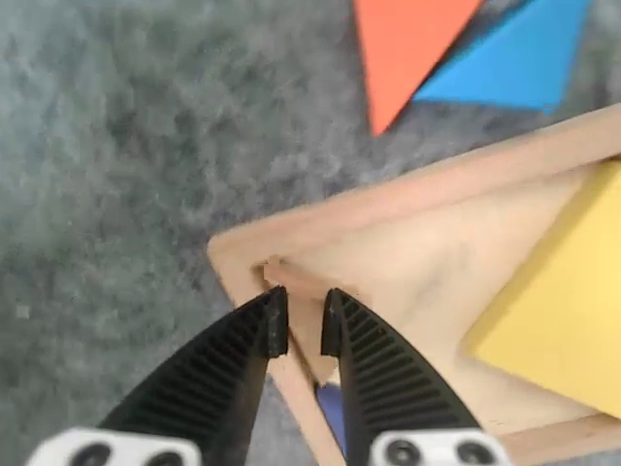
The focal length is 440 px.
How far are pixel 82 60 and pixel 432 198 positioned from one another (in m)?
0.097

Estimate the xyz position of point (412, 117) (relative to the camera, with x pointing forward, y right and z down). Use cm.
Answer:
(11.6, 2.5, -3.1)

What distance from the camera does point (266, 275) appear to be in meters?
0.130

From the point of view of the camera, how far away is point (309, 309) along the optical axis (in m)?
0.138

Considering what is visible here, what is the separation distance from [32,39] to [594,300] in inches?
6.62

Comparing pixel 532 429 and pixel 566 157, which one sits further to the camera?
pixel 532 429

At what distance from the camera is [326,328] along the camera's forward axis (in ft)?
0.383

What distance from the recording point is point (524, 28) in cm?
9.9

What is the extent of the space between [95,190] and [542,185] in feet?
0.413

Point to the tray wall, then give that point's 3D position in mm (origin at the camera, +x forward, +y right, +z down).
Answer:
[243, 256], at (125, -22, 7)

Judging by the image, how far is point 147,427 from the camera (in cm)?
7.8

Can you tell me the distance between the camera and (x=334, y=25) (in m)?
0.107

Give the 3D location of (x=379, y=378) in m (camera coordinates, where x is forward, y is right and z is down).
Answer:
(0.092, 0.013, 0.031)

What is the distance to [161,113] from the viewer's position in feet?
0.379

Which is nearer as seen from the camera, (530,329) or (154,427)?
(154,427)

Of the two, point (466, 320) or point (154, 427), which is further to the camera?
point (466, 320)

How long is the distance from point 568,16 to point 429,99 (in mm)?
34

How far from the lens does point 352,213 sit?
0.121 m
